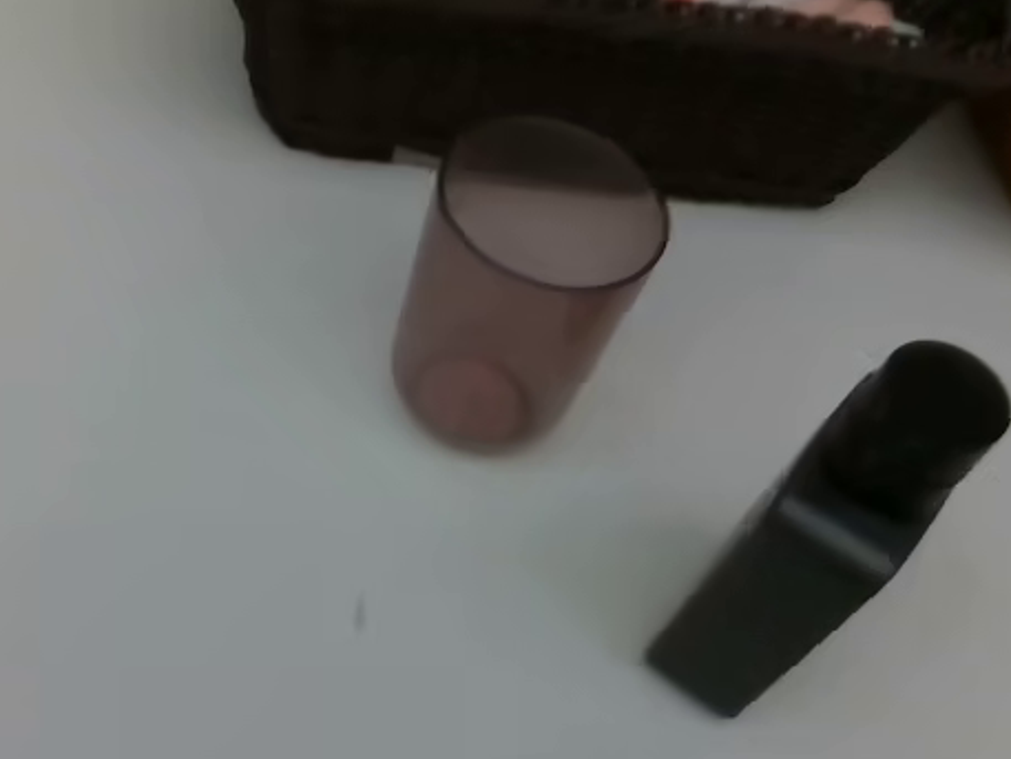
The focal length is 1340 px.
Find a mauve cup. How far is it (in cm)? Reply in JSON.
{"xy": [547, 224], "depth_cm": 38.5}
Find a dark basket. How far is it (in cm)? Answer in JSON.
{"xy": [374, 56], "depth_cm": 45.4}
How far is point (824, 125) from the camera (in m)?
0.473
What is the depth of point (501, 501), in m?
0.444
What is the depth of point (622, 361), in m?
0.484
